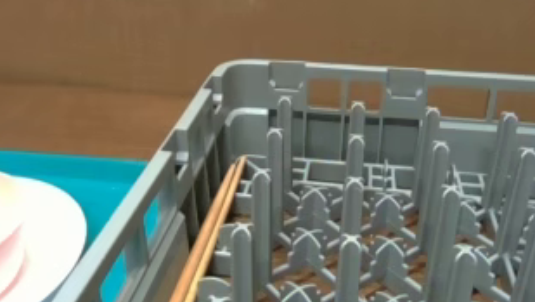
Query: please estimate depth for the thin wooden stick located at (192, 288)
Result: Somewhere near 33.2 cm.
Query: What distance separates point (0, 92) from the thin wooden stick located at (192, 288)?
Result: Somewhere around 45.4 cm.
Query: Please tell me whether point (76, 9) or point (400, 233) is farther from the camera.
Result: Point (76, 9), it's more distant.
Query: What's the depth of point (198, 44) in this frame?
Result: Its depth is about 62.4 cm.
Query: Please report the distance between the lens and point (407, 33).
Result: I'd estimate 57.6 cm.
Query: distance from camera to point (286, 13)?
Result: It's about 59.1 cm away.
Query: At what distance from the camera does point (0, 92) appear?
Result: Somewhere near 66.3 cm.
